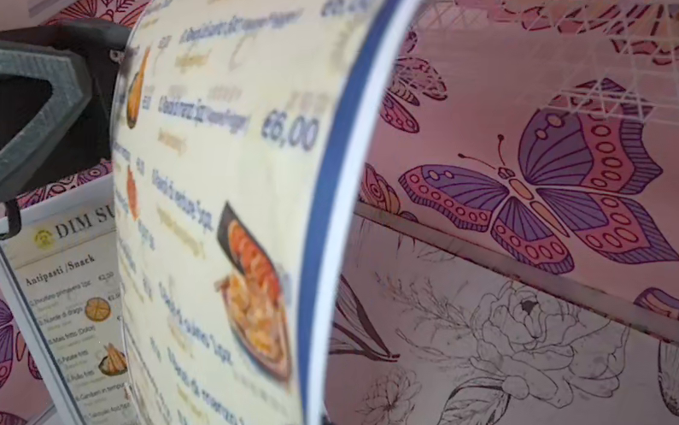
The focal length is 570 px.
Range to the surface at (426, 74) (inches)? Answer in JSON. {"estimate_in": 22.1}
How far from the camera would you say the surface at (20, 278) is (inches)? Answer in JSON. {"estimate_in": 18.7}
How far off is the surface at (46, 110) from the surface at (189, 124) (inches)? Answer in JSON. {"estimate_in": 4.2}
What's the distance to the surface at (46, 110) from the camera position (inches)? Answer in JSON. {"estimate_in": 7.6}
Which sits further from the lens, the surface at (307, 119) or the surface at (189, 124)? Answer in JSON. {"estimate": "surface at (189, 124)"}
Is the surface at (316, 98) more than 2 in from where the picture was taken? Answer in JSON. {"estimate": true}
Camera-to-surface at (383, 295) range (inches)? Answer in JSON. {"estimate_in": 26.1}
